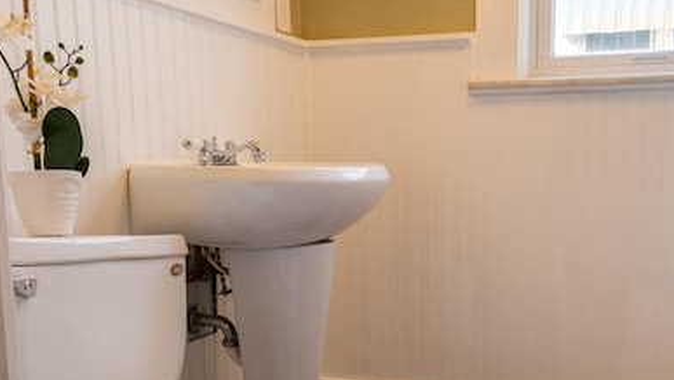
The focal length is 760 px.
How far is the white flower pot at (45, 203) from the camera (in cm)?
129.7
